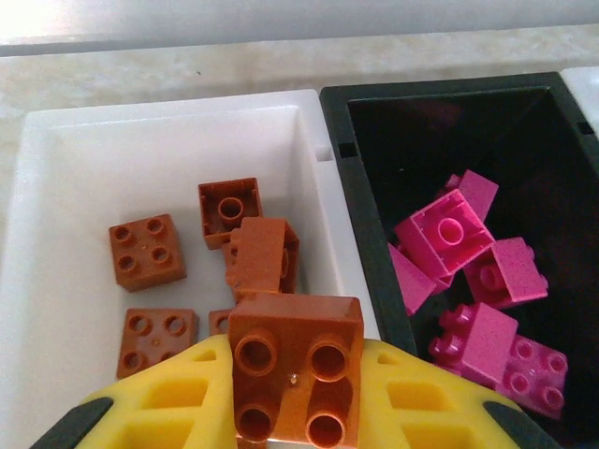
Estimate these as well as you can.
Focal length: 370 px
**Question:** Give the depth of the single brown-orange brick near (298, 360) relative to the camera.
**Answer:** Close to 8.0 cm.

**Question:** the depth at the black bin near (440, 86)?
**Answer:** 16.8 cm.

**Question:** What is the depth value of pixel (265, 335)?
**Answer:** It's 7.8 cm away.

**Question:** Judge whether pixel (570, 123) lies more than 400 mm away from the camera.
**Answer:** no

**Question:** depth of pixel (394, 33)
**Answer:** About 30.8 cm.

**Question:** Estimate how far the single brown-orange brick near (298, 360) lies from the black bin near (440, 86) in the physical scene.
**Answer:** Around 14.5 cm, point to point.

